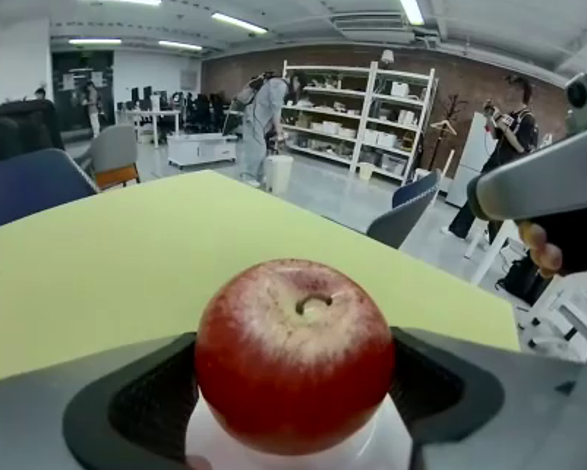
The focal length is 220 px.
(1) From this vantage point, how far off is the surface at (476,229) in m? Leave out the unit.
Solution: 2.56
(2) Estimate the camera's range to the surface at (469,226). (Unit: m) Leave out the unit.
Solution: 2.20
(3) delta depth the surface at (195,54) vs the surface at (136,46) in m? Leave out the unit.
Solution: 1.11
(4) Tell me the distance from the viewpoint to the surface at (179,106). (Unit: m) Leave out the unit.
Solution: 4.14
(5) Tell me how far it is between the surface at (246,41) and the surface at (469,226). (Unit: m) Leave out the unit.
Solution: 6.36
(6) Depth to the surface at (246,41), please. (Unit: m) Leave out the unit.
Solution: 4.53
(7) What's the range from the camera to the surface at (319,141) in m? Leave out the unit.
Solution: 4.43
